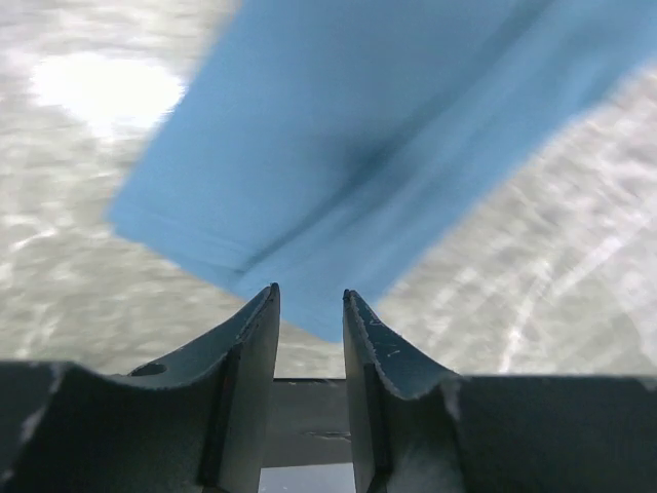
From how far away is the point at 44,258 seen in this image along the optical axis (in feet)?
0.721

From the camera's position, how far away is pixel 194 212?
0.719 feet

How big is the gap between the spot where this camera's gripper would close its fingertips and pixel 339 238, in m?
0.100

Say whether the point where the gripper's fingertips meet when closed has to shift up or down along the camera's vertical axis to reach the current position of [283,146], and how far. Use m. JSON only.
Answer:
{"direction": "up", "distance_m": 0.070}

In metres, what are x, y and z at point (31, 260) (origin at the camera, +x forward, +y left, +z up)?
(0.219, 0.163, -0.006)

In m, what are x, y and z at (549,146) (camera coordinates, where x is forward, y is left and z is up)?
(0.233, -0.130, 0.060)

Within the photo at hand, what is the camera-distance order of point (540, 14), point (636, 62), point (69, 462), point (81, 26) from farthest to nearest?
point (636, 62), point (540, 14), point (81, 26), point (69, 462)

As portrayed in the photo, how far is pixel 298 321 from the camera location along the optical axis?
28.0 cm

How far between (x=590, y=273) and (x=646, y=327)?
114 millimetres

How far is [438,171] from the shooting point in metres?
0.230

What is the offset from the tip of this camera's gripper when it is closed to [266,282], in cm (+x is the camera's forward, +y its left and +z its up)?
(10.7, 3.3, -0.4)

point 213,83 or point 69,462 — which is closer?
point 69,462

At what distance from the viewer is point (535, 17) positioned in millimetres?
191

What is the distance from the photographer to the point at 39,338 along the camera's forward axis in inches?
9.88

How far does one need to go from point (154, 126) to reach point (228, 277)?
0.098 m

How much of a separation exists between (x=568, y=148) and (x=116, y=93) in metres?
0.244

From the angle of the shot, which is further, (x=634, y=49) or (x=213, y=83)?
(x=634, y=49)

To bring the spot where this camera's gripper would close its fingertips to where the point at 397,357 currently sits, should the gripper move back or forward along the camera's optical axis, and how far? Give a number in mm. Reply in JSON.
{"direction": "back", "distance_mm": 65}

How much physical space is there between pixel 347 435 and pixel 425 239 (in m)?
0.212

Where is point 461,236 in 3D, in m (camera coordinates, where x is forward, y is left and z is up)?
(0.260, -0.087, 0.008)

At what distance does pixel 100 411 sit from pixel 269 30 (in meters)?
0.177

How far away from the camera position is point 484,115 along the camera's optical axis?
0.705ft

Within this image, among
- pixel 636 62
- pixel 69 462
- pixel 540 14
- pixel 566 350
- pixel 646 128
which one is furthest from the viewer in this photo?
pixel 566 350

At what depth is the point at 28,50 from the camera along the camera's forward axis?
0.165 meters

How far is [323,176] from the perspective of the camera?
220 millimetres

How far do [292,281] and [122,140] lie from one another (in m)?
0.125

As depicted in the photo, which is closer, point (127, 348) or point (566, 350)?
point (127, 348)
